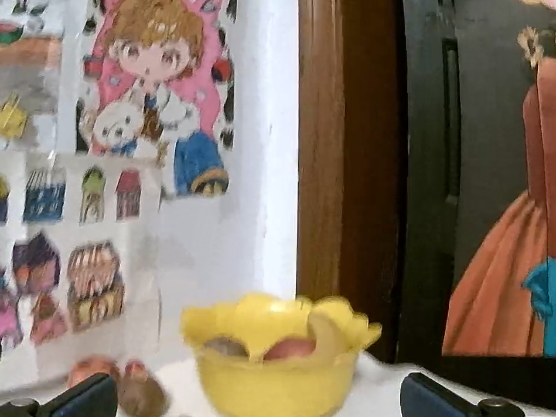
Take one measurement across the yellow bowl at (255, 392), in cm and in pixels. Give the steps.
Physical size ≈ 16.3 cm
Opposite edges: (195, 357), (355, 365)
Size in pixels = √((355 - 195)² + (365 - 357)²) = 160 px
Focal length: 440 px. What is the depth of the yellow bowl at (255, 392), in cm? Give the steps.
Depth = focal length × physical size / size in pixels = 440 × 16.3 / 160 = 44.8 cm
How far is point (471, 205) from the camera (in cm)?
78.9
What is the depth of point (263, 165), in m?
0.723
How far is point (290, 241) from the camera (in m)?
0.728
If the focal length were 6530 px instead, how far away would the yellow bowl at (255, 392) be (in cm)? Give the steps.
Depth = focal length × physical size / size in pixels = 6530 × 16.3 / 160 = 665.2 cm
